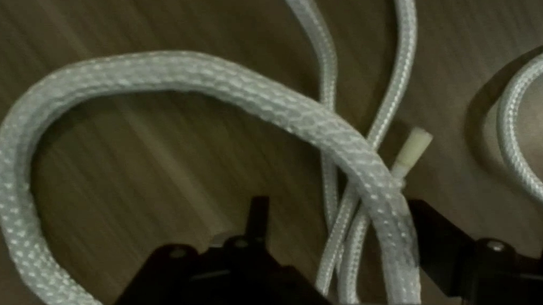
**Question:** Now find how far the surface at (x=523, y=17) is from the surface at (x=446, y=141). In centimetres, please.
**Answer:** Looks like 4.9 centimetres.

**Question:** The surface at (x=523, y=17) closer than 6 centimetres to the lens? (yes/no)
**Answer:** no

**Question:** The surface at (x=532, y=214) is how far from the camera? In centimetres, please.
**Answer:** It's 15.9 centimetres away.

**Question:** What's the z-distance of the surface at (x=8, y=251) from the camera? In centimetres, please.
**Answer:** Around 17.0 centimetres.

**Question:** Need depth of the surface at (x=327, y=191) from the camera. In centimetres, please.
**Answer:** Depth: 15.4 centimetres.

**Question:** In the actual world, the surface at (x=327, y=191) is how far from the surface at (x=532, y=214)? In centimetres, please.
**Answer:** Looks like 8.4 centimetres.

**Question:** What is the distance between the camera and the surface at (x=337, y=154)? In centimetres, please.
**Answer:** I'd estimate 13.8 centimetres.

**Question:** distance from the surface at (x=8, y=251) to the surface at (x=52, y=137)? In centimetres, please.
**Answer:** ~6.1 centimetres

